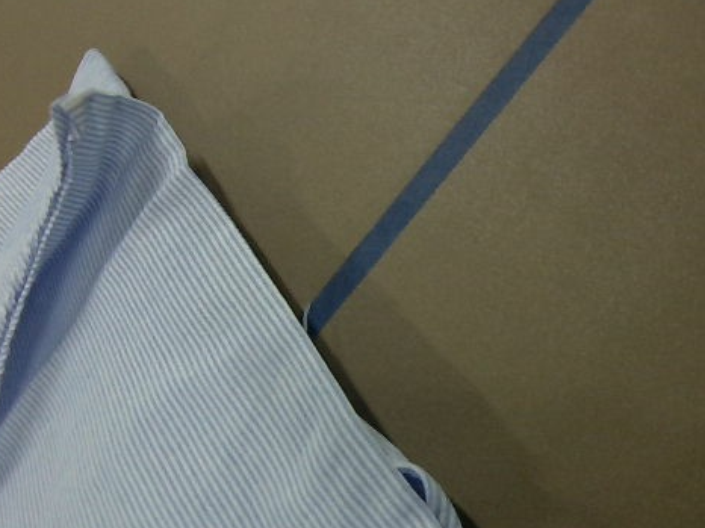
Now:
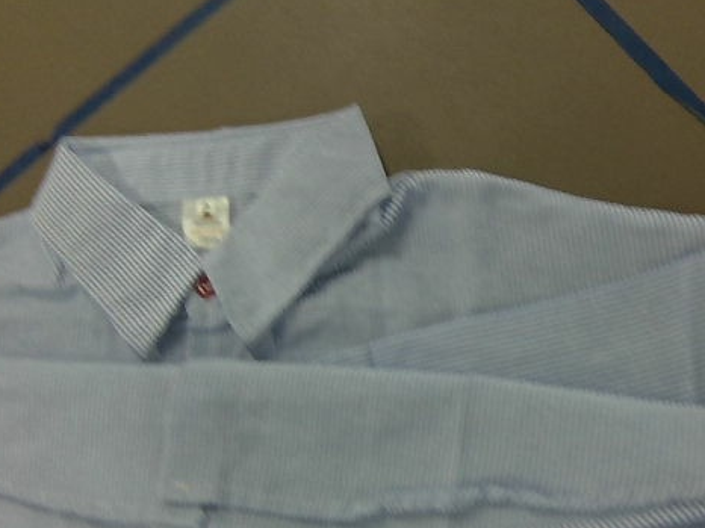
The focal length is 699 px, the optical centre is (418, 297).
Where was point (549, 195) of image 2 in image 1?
out of view
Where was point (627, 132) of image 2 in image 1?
out of view
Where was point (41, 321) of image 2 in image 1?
out of view
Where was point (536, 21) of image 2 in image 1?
out of view
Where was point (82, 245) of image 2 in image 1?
out of view
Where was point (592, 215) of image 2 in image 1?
out of view
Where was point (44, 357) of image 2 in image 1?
out of view
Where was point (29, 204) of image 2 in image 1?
out of view
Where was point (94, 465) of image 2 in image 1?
out of view
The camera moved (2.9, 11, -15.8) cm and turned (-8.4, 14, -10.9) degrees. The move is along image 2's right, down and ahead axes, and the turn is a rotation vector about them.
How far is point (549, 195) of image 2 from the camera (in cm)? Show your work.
Same point in image 1: out of view, so can't triangulate
Estimated depth ≈ 32.3 cm
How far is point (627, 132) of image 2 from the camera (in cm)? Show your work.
Same point in image 1: out of view, so can't triangulate
Estimated depth ≈ 32.2 cm
